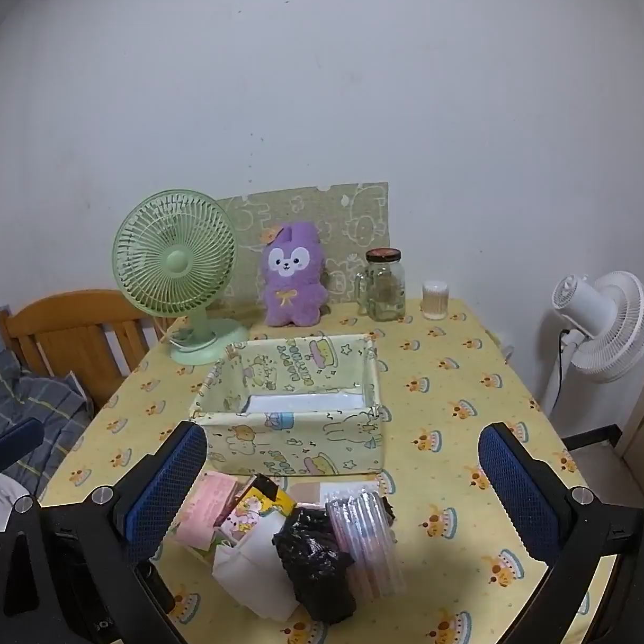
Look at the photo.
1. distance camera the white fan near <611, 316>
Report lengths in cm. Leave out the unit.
57.0
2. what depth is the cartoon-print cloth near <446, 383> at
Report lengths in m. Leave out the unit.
0.470
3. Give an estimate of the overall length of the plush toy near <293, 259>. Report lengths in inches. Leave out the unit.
8.9
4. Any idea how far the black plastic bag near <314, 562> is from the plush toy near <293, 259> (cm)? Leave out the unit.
56.6
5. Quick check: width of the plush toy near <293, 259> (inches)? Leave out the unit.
4.8
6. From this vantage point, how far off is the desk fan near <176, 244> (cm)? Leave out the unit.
44.8
